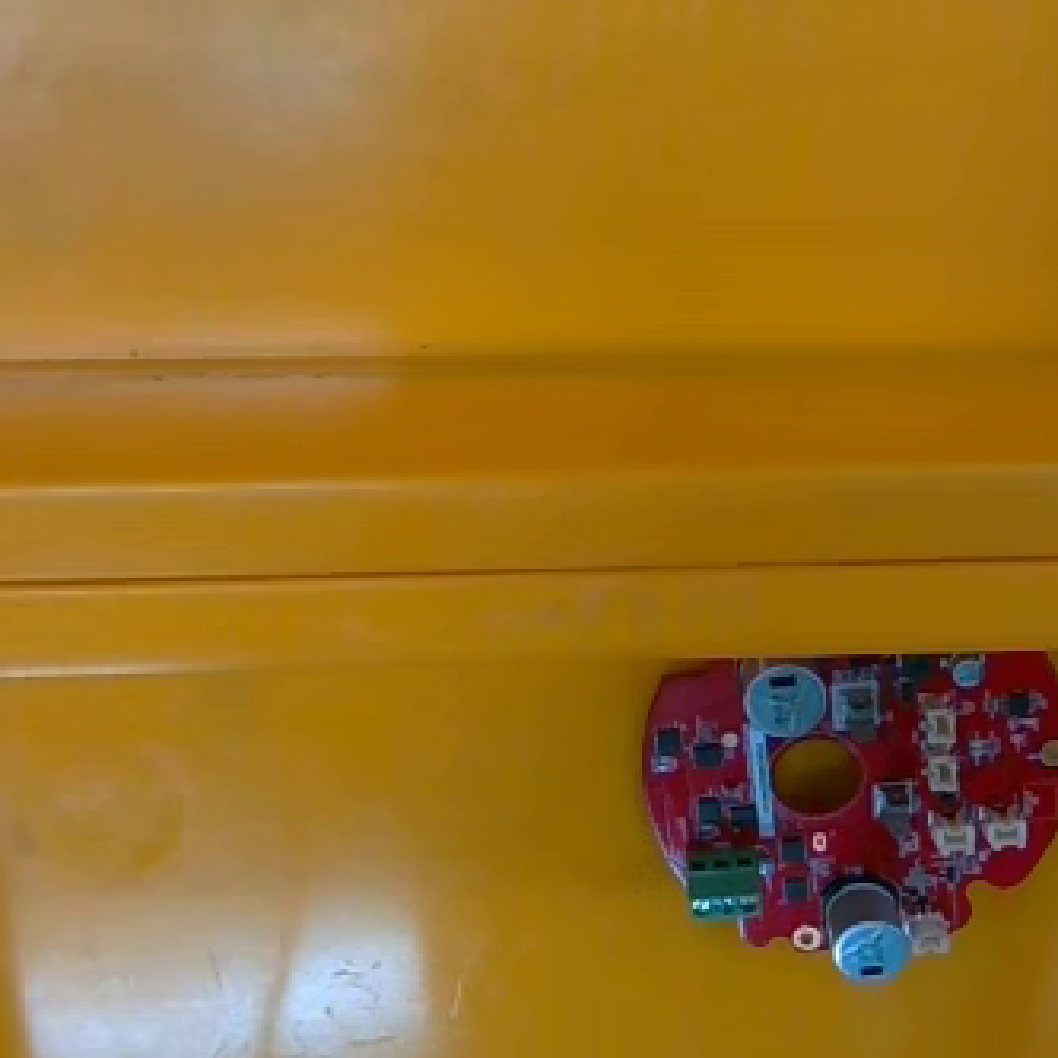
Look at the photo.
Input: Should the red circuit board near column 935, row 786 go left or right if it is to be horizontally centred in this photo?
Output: left
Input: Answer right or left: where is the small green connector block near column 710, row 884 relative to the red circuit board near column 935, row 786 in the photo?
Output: left
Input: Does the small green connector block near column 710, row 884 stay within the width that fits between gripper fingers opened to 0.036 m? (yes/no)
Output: yes
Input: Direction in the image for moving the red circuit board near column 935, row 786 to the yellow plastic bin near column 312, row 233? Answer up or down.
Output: up
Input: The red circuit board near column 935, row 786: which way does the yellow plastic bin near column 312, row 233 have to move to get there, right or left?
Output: right
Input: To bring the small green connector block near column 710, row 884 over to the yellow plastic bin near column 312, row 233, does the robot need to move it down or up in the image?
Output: up
